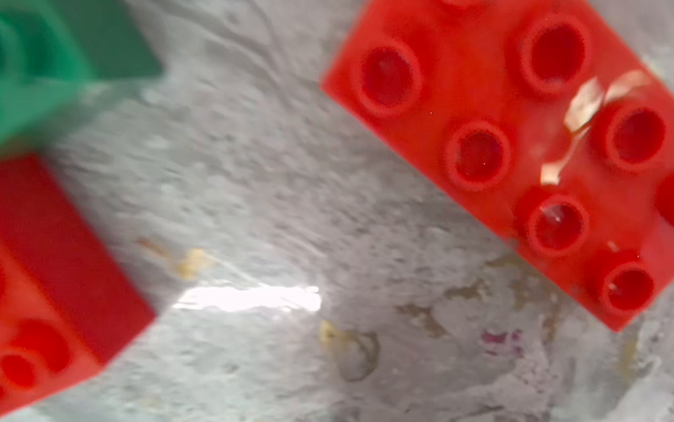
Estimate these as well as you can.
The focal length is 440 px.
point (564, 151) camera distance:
6.3 cm
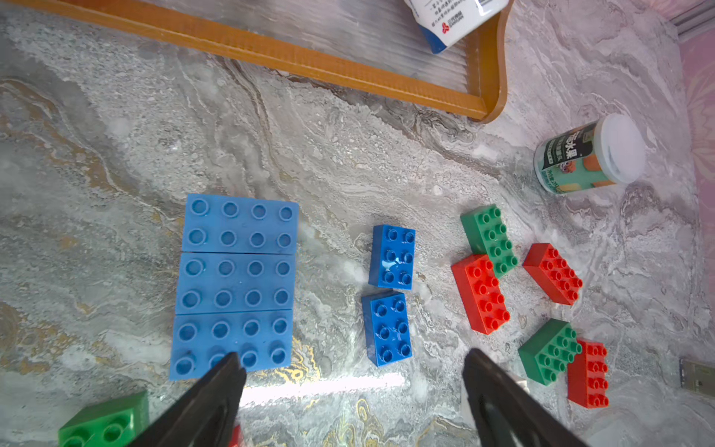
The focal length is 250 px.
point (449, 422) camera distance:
23.1 cm
